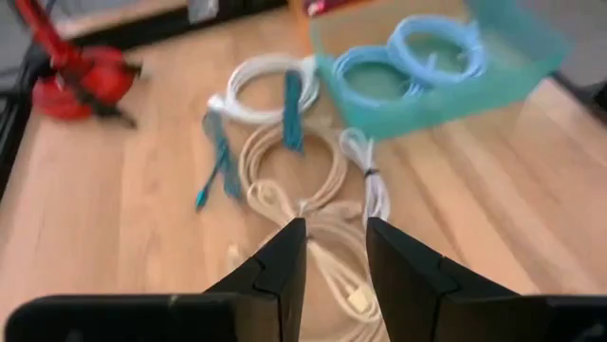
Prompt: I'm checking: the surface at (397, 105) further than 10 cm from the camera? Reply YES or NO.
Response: YES

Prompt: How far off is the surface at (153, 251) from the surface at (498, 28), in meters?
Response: 0.532

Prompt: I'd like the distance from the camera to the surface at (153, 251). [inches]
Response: 12.8

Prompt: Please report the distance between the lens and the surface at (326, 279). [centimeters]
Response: 26.3

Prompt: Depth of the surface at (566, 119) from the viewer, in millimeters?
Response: 356

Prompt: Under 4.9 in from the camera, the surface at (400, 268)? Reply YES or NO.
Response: YES

